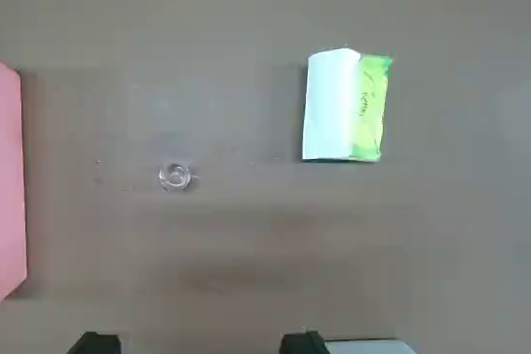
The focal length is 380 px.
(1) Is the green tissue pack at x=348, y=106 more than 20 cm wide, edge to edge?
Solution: no
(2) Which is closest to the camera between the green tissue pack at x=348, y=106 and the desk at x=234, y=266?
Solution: the green tissue pack
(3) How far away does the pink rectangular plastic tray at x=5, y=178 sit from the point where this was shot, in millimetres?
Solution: 482 mm
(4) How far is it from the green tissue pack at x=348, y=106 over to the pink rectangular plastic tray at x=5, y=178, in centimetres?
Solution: 44 cm
